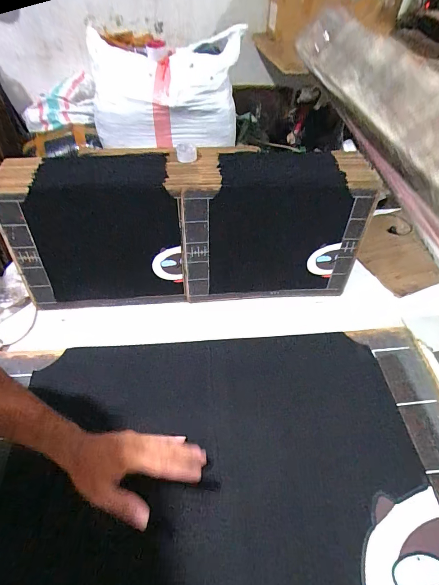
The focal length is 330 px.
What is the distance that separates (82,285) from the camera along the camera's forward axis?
157.7cm

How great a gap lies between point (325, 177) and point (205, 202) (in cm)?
51.1

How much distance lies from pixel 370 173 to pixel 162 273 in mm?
1004

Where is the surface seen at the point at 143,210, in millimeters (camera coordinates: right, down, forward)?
(-326, -350, 1399)

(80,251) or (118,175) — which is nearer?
(118,175)

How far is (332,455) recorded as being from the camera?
0.494 meters

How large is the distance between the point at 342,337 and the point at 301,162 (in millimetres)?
943

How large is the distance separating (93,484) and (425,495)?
454 millimetres

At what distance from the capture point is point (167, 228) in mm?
1422

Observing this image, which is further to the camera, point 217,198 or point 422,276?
point 422,276

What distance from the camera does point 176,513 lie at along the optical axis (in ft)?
1.540

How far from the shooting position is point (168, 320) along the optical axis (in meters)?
1.693

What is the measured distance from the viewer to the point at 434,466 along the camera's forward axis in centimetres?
48.9

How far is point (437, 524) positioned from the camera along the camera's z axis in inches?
17.48

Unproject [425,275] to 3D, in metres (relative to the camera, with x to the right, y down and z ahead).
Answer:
(1.137, -0.096, 1.809)

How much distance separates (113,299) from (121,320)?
12.4cm

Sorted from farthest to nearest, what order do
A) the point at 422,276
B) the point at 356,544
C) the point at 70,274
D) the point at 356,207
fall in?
the point at 422,276
the point at 70,274
the point at 356,207
the point at 356,544

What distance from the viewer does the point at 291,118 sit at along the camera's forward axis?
77.55 inches

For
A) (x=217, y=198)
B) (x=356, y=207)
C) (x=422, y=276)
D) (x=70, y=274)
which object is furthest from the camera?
(x=422, y=276)

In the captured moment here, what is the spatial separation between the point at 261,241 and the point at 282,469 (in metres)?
1.128

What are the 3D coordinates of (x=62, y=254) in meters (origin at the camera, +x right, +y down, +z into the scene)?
(-0.743, -0.178, 1.549)

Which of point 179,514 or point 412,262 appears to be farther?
point 412,262

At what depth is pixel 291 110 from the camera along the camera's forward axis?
1889 mm
